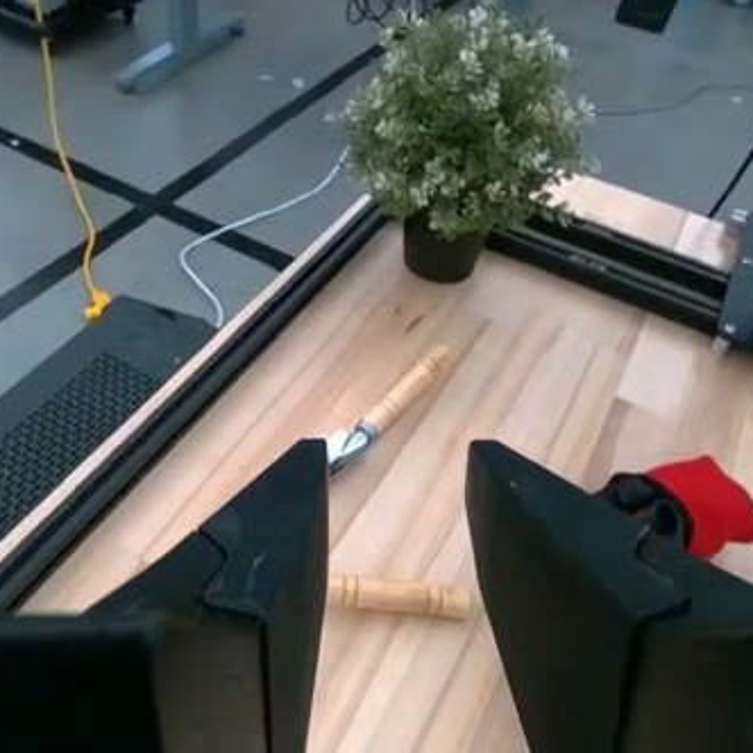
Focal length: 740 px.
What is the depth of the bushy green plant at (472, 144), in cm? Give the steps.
True size ~ 16.6 cm
Endpoints: (441, 11), (493, 229)
Size in pixels = sqrt((493 - 441)**2 + (229 - 11)**2) = 224 px
Depth = focal length * true size / size in pixels = 740 * 16.6 / 224 = 54.8 cm
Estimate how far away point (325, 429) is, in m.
0.52
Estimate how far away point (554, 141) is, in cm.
52.3
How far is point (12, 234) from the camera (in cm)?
200.5
